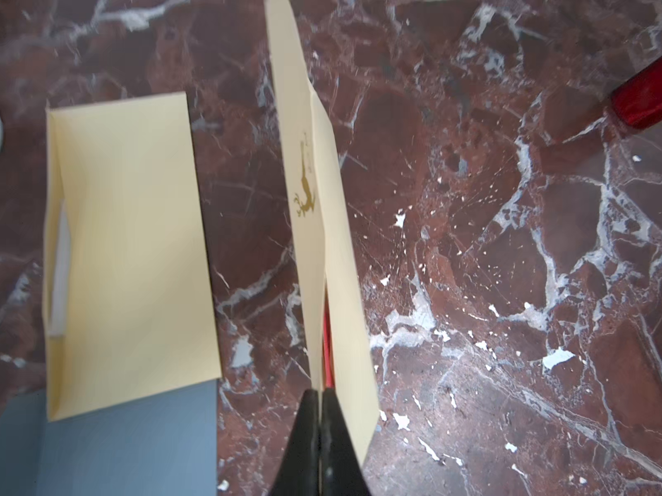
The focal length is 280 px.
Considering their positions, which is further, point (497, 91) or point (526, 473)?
point (497, 91)

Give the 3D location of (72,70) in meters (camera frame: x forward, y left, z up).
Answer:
(0.230, 0.222, 0.143)

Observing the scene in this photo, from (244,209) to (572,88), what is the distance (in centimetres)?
34.0

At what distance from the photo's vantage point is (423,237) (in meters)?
0.235

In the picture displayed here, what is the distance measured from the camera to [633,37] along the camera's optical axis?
0.310 meters

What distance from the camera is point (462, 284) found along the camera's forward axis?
0.754 ft

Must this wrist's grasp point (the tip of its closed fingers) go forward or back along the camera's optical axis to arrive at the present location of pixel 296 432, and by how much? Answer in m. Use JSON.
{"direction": "back", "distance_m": 0.021}

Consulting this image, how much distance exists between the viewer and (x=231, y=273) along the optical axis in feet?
0.692

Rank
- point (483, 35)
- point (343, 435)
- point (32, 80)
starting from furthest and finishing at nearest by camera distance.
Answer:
1. point (483, 35)
2. point (32, 80)
3. point (343, 435)

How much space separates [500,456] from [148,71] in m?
0.403

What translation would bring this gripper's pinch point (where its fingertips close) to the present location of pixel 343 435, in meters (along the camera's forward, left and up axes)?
(-0.022, -0.006, 0.004)

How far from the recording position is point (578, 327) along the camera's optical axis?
23.3cm

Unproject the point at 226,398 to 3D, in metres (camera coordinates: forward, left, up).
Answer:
(0.193, 0.073, -0.098)

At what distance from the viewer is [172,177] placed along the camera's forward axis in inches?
8.64

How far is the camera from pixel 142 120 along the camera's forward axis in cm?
22.7

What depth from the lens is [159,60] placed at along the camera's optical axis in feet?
0.793

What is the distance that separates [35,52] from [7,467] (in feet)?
0.977

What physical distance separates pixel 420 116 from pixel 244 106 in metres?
0.160

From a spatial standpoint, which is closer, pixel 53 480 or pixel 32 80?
pixel 53 480

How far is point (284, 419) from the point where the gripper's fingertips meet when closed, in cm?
12.1

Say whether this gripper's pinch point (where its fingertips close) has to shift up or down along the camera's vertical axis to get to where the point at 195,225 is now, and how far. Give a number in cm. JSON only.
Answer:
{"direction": "up", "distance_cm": 6.7}

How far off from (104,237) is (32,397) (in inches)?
4.20

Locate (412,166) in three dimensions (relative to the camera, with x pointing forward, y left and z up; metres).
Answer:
(0.248, -0.071, 0.067)

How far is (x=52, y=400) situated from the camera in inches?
6.94

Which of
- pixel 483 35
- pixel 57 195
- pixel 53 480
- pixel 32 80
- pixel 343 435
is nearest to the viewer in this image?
pixel 343 435

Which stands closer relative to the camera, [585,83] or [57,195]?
[57,195]

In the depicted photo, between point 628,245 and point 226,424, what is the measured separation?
359 mm
